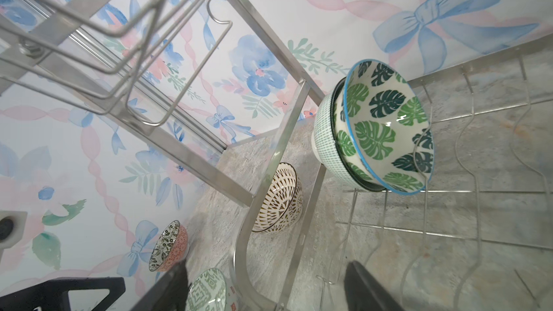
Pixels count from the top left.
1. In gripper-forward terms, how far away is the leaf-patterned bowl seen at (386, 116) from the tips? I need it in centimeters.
17.6 cm
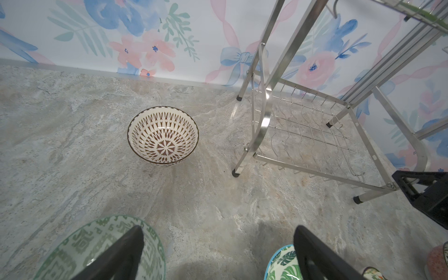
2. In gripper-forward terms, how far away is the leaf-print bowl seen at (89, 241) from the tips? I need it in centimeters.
6.0 cm
